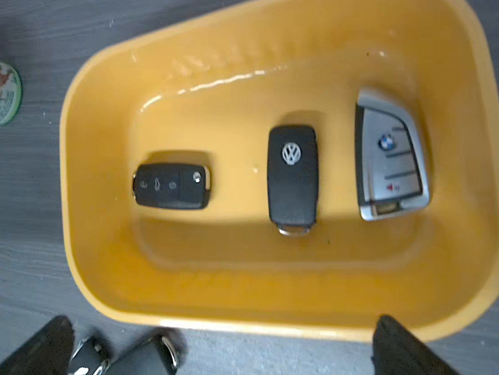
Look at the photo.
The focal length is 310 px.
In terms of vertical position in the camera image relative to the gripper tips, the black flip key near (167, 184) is further up.
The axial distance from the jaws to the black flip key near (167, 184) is 0.14 m.
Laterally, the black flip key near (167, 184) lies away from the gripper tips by 0.05 m left.
